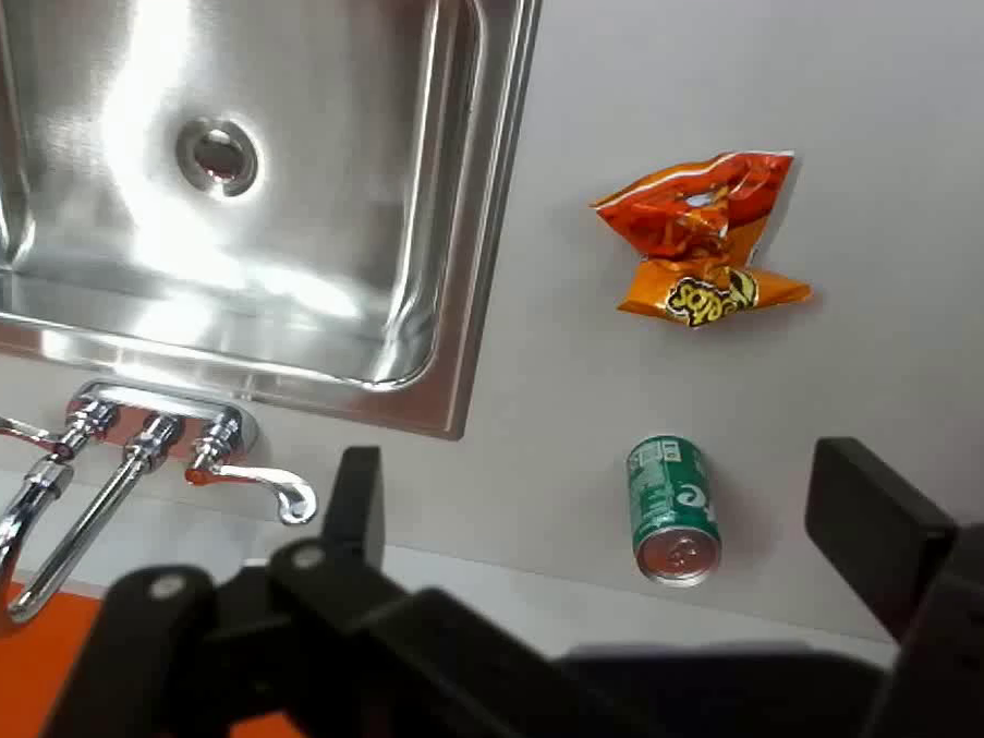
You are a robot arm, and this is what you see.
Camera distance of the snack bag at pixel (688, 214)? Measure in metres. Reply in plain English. The snack bag at pixel (688, 214) has a depth from the camera of 0.454 metres.
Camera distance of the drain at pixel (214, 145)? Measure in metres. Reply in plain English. The drain at pixel (214, 145) has a depth from the camera of 0.636 metres.
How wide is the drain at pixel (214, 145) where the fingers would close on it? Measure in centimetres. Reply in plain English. The real width of the drain at pixel (214, 145) is roughly 6.6 centimetres.
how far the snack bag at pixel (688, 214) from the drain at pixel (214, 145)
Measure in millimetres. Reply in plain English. The vector from the snack bag at pixel (688, 214) to the drain at pixel (214, 145) has a length of 383 millimetres.
